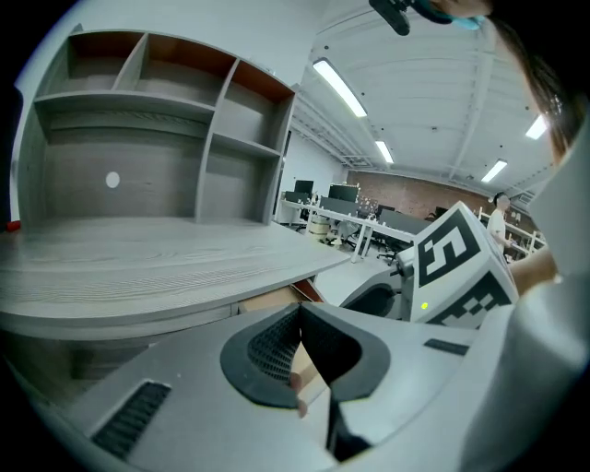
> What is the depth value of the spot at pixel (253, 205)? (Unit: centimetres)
Depth: 59.2cm.
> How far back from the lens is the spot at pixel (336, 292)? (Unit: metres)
It's about 1.464m away.
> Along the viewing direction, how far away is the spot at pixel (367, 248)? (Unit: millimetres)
Depth: 2651mm.
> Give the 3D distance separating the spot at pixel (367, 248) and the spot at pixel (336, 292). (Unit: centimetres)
Estimated: 159.5cm.
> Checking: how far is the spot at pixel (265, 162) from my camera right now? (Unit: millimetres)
Looks like 544mm.
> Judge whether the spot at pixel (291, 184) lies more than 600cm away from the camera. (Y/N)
N.
